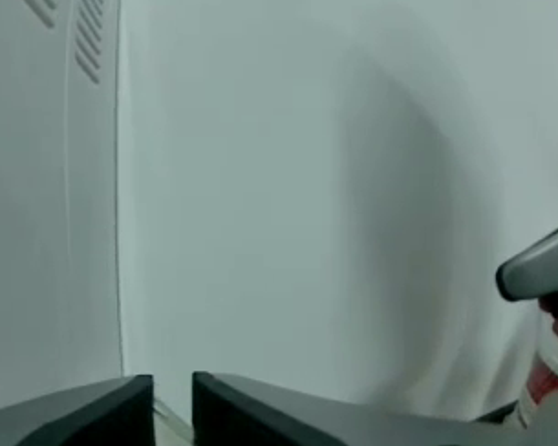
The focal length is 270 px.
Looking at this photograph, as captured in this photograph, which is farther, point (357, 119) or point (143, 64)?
point (357, 119)

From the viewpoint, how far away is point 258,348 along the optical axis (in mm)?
271

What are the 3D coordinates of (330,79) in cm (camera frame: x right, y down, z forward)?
(6.0, -14.9, 29.0)

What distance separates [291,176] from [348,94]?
0.112 meters

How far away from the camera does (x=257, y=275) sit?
26.9 centimetres

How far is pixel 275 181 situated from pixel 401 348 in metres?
0.250

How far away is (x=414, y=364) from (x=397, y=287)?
0.374 ft

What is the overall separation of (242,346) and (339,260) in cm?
13.2

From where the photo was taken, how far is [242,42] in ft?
0.859

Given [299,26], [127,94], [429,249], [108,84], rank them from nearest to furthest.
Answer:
[108,84]
[127,94]
[299,26]
[429,249]

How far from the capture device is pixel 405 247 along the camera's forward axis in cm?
32.0

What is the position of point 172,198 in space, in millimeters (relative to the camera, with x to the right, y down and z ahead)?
(-96, -25, 243)

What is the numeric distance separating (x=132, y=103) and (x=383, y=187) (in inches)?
10.61

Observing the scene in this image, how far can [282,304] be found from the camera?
27.8 cm

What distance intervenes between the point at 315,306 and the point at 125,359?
20.7cm

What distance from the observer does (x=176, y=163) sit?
0.801 feet

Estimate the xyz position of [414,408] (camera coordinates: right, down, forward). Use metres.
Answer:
(0.205, 0.244, 0.347)

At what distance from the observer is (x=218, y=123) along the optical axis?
0.839 feet

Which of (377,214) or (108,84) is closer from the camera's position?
(108,84)

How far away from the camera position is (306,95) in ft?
0.925

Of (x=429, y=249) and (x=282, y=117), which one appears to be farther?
(x=429, y=249)

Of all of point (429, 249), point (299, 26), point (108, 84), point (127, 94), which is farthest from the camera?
point (429, 249)

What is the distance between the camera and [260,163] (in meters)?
0.268
